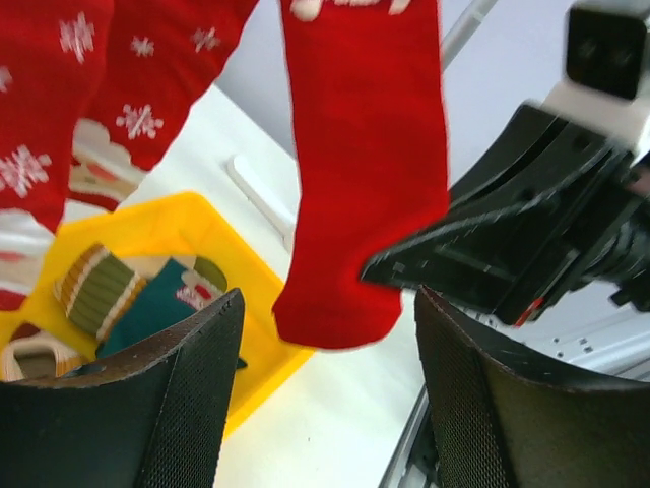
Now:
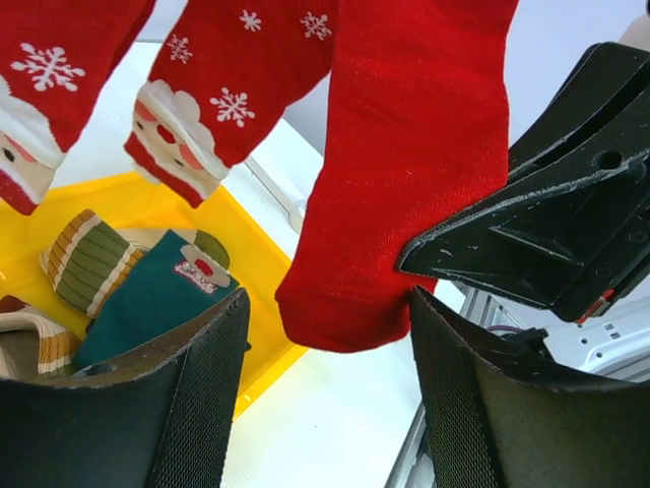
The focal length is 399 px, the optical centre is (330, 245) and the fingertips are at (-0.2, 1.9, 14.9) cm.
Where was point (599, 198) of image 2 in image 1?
[526, 225]
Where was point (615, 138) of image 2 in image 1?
[532, 178]
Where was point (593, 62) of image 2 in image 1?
[517, 121]
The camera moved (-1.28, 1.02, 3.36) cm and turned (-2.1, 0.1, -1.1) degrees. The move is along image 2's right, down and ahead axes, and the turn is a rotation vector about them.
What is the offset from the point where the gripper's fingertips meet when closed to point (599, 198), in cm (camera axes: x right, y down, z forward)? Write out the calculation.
In image 1: (526, 225)
Lens distortion: small
Corrected for the turn = (526, 225) rotated by (2.1, -0.1, 1.1) degrees = (526, 214)
Disparity in x = 526 - 599 = -73 px
Pixels from centre = 526 - 330 = 196 px
Depth = (focal length * move right - pixels from centre * move ahead) / disparity = (399 * (-1.28) - 196 * 3.36) / (-73) = (-510.72 - 658.56) / (-73) = -1169.28 / (-73) = 16.0 cm
Right of the camera = (x - centre x) * depth / focal length = (599 - 330) * 16.0 / 399 = 10.8 cm
Down from the camera = (y - centre y) * depth / focal length = (198 - 245) * 16.0 / 399 = -1.9 cm
Offset = (right, down, depth) - fingertips = (10.8, -1.9, 16.0) - (-0.2, 1.9, 14.9) = (11.0, -3.8, 1.1) cm
Between the fingers? no
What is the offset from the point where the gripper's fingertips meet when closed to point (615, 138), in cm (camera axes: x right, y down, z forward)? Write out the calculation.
In image 1: (532, 178)
Lens distortion: small
Corrected for the turn = (532, 178) rotated by (2.1, -0.1, 1.1) degrees = (534, 167)
Disparity in x = 534 - 615 = -81 px
Pixels from centre = 534 - 330 = 204 px
Depth = (focal length * move right - pixels from centre * move ahead) / disparity = (399 * (-1.28) - 204 * 3.36) / (-81) = (-510.72 - 685.44) / (-81) = -1196.16 / (-81) = 14.8 cm
Right of the camera = (x - centre x) * depth / focal length = (615 - 330) * 14.8 / 399 = 10.6 cm
Down from the camera = (y - centre y) * depth / focal length = (138 - 245) * 14.8 / 399 = -4.0 cm
Offset = (right, down, depth) - fingertips = (10.6, -4.0, 14.8) - (-0.2, 1.9, 14.9) = (10.8, -5.9, -0.1) cm
Between the fingers? no
